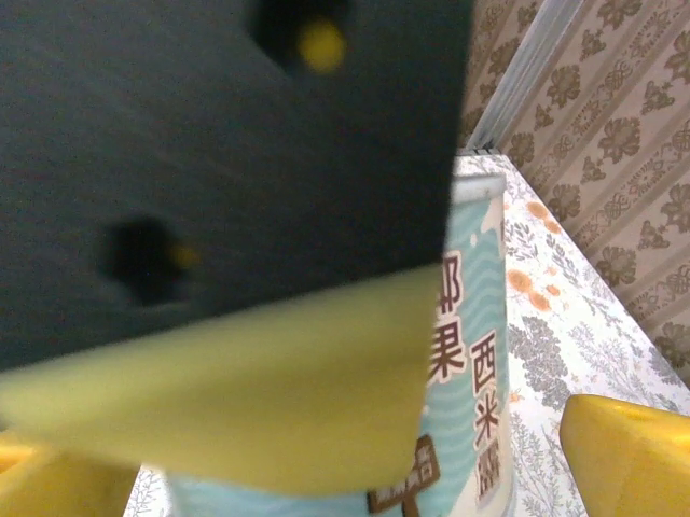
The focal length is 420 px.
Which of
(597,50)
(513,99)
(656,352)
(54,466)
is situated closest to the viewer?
(54,466)

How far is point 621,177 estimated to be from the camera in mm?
639

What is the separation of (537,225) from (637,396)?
11.70 inches

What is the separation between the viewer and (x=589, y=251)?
706 mm

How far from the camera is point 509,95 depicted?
0.788 meters

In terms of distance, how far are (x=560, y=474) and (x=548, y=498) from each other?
32mm

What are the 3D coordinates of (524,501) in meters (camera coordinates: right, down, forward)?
(0.184, 0.254, 0.435)

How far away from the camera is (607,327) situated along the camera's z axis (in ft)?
1.990

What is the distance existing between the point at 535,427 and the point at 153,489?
0.410 m

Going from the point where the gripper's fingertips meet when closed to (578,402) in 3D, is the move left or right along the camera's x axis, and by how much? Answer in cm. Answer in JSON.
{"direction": "right", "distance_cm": 4.7}

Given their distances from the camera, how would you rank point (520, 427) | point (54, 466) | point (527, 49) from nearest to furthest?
point (54, 466) → point (520, 427) → point (527, 49)

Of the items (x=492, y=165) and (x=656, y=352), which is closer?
(x=656, y=352)

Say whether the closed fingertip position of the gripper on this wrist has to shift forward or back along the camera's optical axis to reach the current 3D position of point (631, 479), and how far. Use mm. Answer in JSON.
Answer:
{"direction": "back", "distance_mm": 21}

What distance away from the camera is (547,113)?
2.449 feet

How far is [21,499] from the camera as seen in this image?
6.1 cm

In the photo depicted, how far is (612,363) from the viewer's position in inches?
22.44

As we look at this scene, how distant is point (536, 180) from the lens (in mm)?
789

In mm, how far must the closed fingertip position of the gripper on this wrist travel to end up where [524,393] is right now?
488

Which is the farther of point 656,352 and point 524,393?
point 656,352

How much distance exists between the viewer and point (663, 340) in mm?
613

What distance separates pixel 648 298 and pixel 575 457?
670mm

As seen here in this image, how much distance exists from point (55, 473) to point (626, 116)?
76.0 cm

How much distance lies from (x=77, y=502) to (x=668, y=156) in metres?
0.724

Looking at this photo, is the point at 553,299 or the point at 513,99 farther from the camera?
the point at 513,99

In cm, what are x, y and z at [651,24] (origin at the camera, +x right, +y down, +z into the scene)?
(41.7, -32.1, 57.2)

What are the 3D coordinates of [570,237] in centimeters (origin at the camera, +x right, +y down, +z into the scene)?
(39.1, -3.6, 73.4)

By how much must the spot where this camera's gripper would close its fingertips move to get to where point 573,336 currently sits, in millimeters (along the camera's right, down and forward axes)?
(313, 74, 491)
